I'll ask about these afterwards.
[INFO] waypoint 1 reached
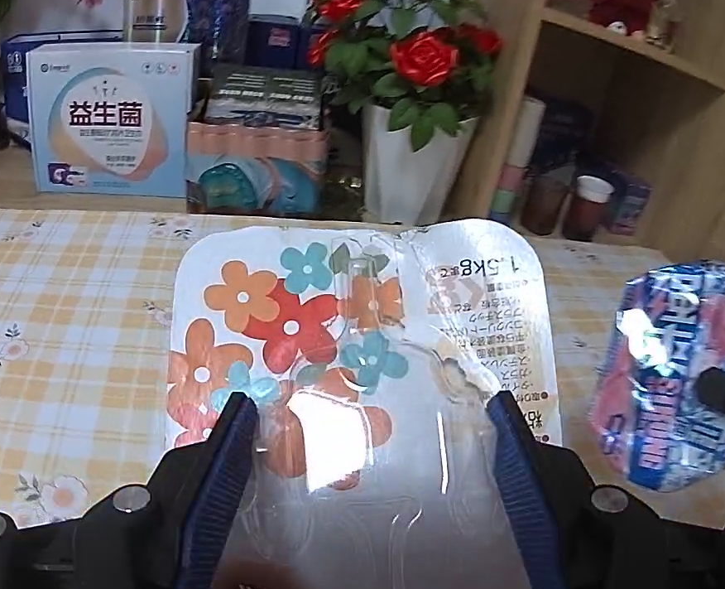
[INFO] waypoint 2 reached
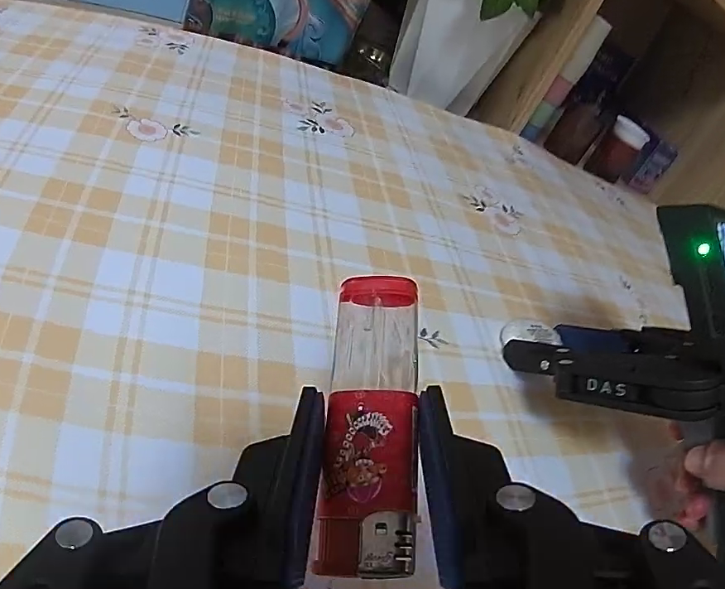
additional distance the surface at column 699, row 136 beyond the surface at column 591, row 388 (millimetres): 526
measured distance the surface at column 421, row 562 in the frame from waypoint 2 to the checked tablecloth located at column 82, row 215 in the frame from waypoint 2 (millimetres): 249
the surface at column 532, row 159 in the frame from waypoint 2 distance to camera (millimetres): 612
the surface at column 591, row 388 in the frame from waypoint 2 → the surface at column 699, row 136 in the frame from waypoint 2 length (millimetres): 807
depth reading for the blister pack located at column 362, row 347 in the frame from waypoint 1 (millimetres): 137
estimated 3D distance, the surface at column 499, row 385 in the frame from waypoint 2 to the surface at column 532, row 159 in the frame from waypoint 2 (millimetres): 408
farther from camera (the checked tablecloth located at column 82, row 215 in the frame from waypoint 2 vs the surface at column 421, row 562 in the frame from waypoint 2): checked tablecloth located at column 82, row 215 in the frame from waypoint 2
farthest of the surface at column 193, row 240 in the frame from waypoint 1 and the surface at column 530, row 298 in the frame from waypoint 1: surface at column 193, row 240 in the frame from waypoint 1
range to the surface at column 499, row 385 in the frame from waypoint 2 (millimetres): 301
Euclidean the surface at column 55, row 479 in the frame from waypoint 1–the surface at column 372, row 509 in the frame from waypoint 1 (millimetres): 325
